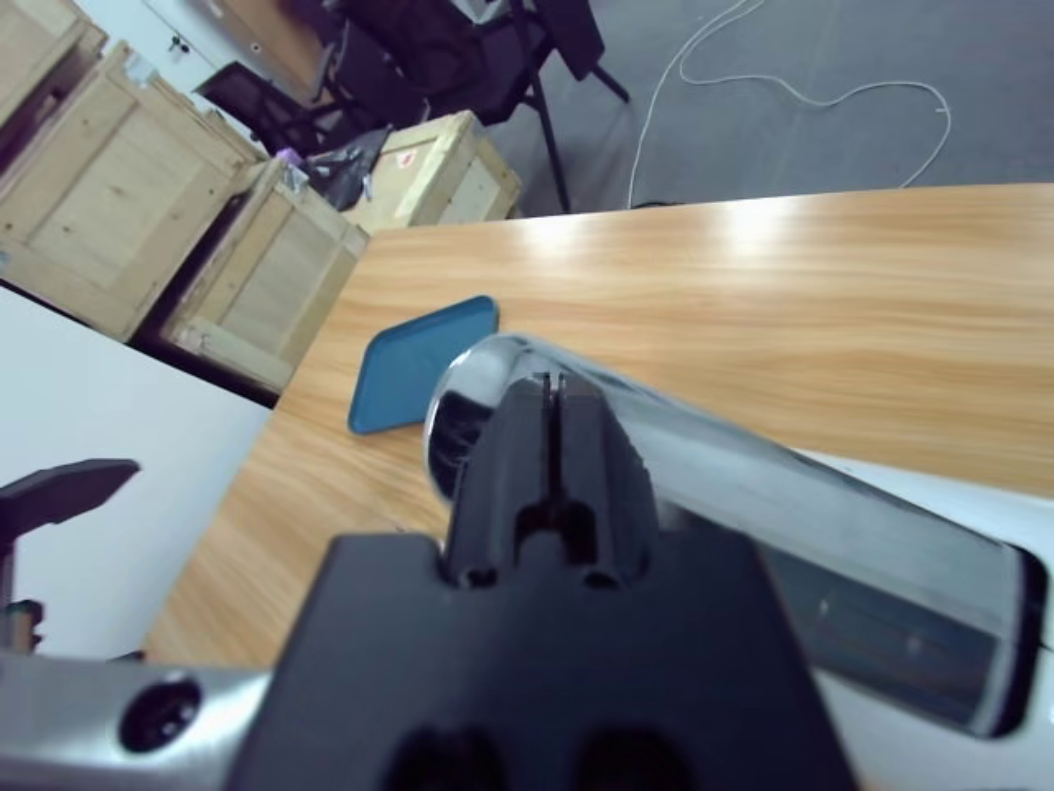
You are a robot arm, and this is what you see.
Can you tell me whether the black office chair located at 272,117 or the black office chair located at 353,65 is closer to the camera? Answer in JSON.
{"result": "black office chair located at 353,65"}
